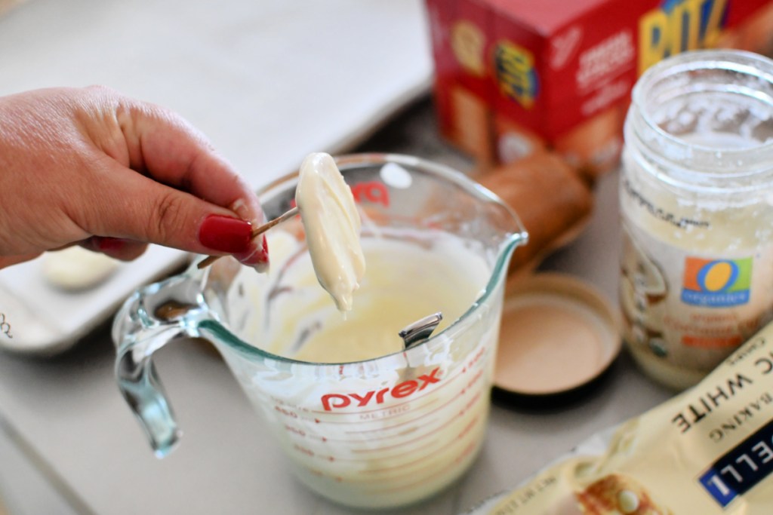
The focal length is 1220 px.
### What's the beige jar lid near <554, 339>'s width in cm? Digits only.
7.0

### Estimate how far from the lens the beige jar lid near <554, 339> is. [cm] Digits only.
61.7

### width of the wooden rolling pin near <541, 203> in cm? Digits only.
5.0

